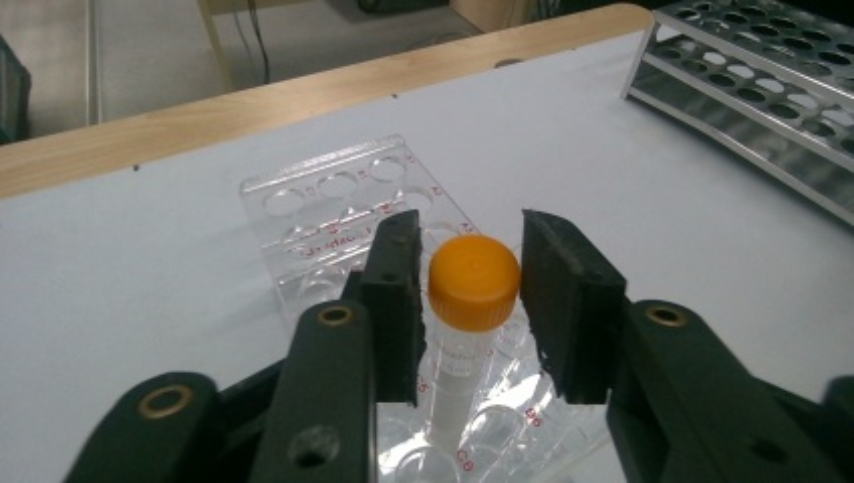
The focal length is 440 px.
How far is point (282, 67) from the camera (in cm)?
172.9
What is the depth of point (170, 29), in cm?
194.0
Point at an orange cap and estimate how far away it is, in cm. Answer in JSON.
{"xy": [476, 274], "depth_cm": 8.5}
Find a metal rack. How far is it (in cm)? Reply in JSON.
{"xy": [770, 67], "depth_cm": 27.7}
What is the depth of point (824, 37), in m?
0.303
